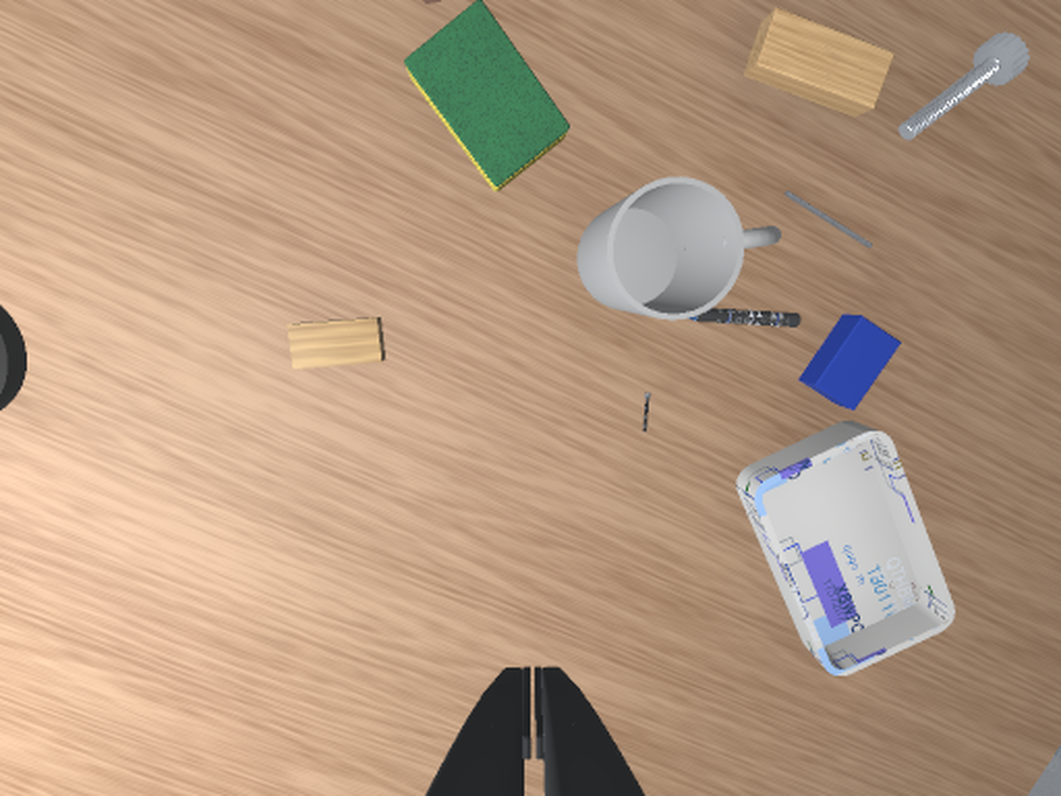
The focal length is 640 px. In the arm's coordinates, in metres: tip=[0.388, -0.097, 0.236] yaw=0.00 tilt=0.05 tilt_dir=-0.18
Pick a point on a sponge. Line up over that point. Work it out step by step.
Sponge: at (488, 96)
Spot straight below the gripper: (504, 415)
Gap right in the picture ≈ -0.006 m
Gap up in the picture ≈ 0.196 m
Picture right, in the arm's axes = (cos(yaw), sin(yaw)) = (cos(0.00), sin(0.00)) = (1.000, 0.000)
Picture up, in the arm's axes = (-sin(yaw), cos(yaw)) = (0.000, 1.000)
Move = gap right × picture right + gap up × picture up = -0.006 × (1.000, 0.000) + 0.196 × (0.000, 1.000) = (-0.006, 0.196) m
Goal = tip + move = (0.388, -0.097) + (-0.006, 0.196) = (0.382, 0.099) m
Length of the move = √((-0.006)² + 0.196²) = 0.196 m
Lined up before moving (within 0.02 m)? 0.196 ≥ 0.02, so no
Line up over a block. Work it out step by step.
Block: at (336, 343)
Spot straight below the gripper: (504, 415)
Gap right in the picture ≈ -0.105 m
Gap up in the picture ≈ 0.053 m
Picture right, in the arm's axes = (cos(yaw), sin(yaw)) = (cos(0.00), sin(0.00)) = (1.000, 0.000)
Picture up, in the arm's axes = (-sin(yaw), cos(yaw)) = (0.000, 1.000)
Move = gap right × picture right + gap up × picture up = -0.105 × (1.000, 0.000) + 0.053 × (0.000, 1.000) = (-0.105, 0.053) m
Goal = tip + move = (0.388, -0.097) + (-0.105, 0.053) = (0.283, -0.044) m
Length of the move = √((-0.105)² + 0.053²) = 0.118 m
Lined up before moving (within 0.02 m)? 0.118 ≥ 0.02, so no
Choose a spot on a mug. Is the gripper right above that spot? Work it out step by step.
Mug: at (668, 249)
Spot straight below the gripper: (504, 415)
Gap right in the picture ≈ 0.110 m
Gap up in the picture ≈ 0.109 m
Picture right, in the arm's axes = (cos(yaw), sin(yaw)) = (cos(0.00), sin(0.00)) = (1.000, 0.000)
Picture up, in the arm's axes = (-sin(yaw), cos(yaw)) = (0.000, 1.000)
Move = gap right × picture right + gap up × picture up = 0.110 × (1.000, 0.000) + 0.109 × (0.000, 1.000) = (0.110, 0.109) m
Goal = tip + move = (0.388, -0.097) + (0.110, 0.109) = (0.498, 0.012) m
Length of the move = √(0.110² + 0.109²) = 0.155 m
Lined up (within 0.02 m)? 0.155 ≥ 0.02, so no
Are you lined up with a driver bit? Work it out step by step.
Driver bit: at (827, 218)
Spot straight below the gripper: (504, 415)
Gap right in the picture ≈ 0.217 m
Gap up in the picture ≈ 0.128 m
Picture right, in the arm's axes = (cos(yaw), sin(yaw)) = (cos(0.00), sin(0.00)) = (1.000, 0.000)
Picture up, in the arm's axes = (-sin(yaw), cos(yaw)) = (0.000, 1.000)
Move = gap right × picture right + gap up × picture up = 0.217 × (1.000, 0.000) + 0.128 × (0.000, 1.000) = (0.217, 0.128) m
Goal = tip + move = (0.388, -0.097) + (0.217, 0.128) = (0.605, 0.031) m
Length of the move = √(0.217² + 0.128²) = 0.252 m
Lined up (within 0.02 m)? 0.252 ≥ 0.02, so no
